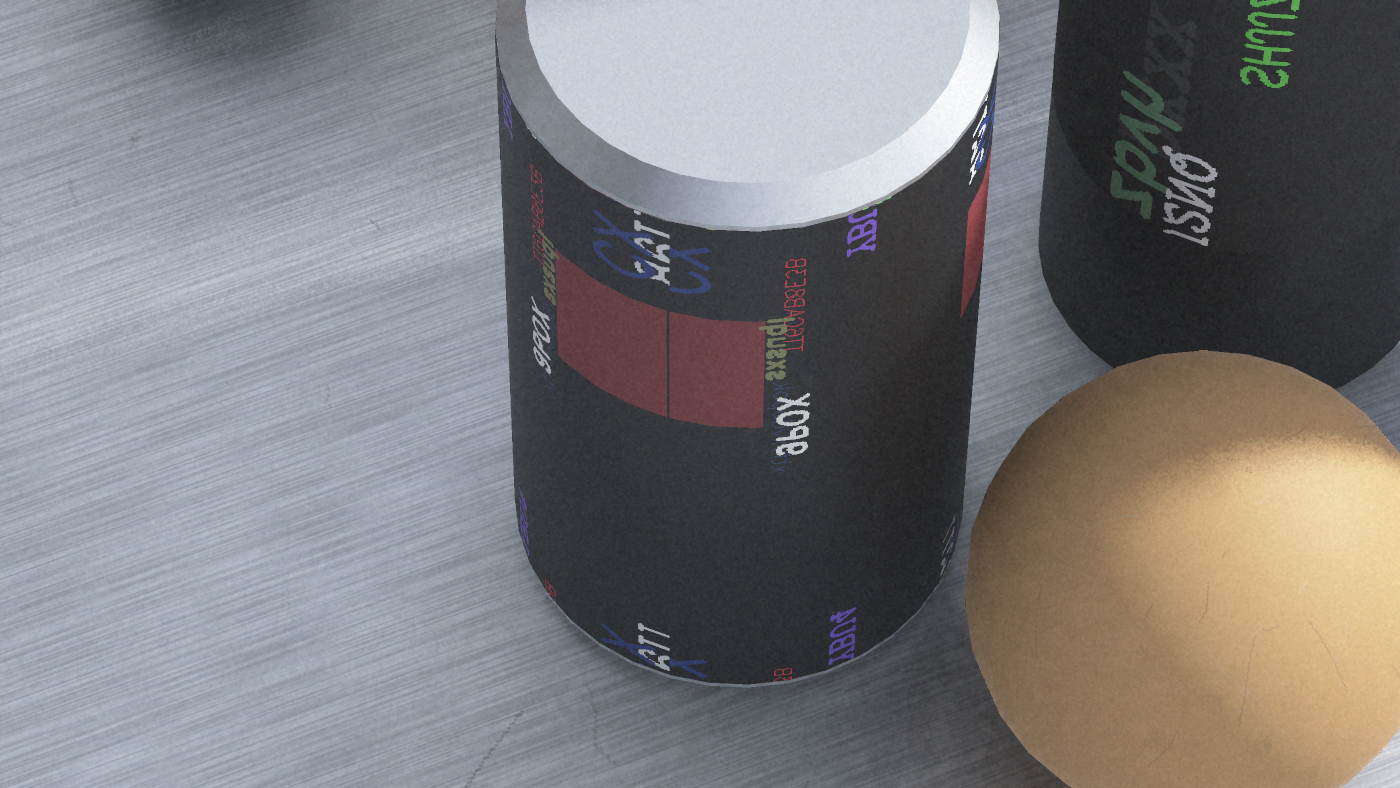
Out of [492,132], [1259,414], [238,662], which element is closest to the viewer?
[1259,414]

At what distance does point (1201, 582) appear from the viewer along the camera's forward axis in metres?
0.753

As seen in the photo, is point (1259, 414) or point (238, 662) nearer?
point (1259, 414)

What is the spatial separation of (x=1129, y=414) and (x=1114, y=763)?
4.8 centimetres

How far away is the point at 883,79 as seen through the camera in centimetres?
72.5

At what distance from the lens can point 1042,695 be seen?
2.520 ft

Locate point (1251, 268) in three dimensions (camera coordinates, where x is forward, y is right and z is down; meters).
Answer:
(0.814, 0.080, -0.018)

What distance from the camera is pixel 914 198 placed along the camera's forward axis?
725mm

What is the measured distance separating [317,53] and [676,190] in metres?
0.175

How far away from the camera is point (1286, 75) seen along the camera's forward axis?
2.545 feet

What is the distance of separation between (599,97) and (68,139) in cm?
17.0

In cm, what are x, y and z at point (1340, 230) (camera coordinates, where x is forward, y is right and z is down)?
(80.9, 9.2, -2.4)

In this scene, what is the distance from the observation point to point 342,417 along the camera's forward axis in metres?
0.842

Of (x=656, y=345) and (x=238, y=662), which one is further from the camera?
(x=238, y=662)

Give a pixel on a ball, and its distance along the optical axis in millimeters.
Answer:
(1193, 580), 754 millimeters

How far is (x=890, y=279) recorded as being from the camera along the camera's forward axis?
737mm

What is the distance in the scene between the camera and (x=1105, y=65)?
2.609 feet

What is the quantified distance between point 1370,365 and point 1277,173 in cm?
6.2
